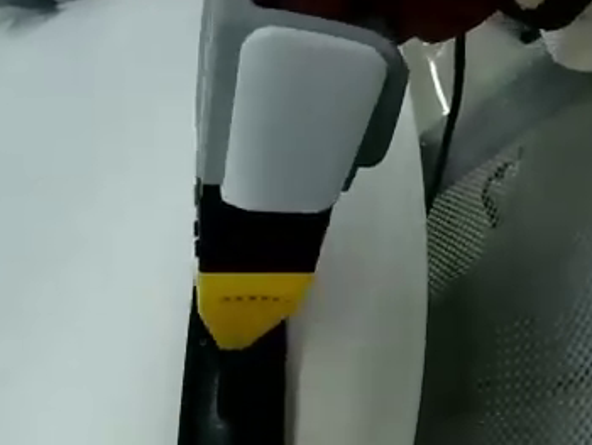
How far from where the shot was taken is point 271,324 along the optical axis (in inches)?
3.74

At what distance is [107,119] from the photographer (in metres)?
0.209

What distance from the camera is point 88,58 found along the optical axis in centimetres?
26.1

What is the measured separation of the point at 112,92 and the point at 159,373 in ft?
0.680

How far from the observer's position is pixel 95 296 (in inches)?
5.45

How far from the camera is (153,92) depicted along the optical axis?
0.232m

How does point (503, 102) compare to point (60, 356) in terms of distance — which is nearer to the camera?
point (60, 356)

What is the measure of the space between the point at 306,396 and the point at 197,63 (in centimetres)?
25.2

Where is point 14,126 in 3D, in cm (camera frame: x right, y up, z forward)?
(-20.1, 8.4, 19.9)

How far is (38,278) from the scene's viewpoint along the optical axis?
0.451ft

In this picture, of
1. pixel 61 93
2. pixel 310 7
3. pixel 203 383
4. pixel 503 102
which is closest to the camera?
pixel 310 7

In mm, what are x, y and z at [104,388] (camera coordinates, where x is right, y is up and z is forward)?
(-75, -65, 116)

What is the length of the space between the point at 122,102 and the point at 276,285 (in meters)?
0.207

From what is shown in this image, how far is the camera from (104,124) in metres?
0.206

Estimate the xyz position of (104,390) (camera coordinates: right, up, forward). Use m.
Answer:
(-0.075, -0.065, 0.116)

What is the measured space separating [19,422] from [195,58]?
11.01 inches

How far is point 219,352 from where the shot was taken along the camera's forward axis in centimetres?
11.9

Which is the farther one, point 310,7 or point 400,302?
point 400,302

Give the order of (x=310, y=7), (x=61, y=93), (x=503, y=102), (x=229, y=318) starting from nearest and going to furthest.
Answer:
1. (x=310, y=7)
2. (x=229, y=318)
3. (x=503, y=102)
4. (x=61, y=93)

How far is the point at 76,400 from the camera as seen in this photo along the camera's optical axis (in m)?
0.110

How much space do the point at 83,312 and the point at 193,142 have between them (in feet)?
0.381

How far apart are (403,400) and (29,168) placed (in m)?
0.244

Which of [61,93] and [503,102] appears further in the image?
[61,93]
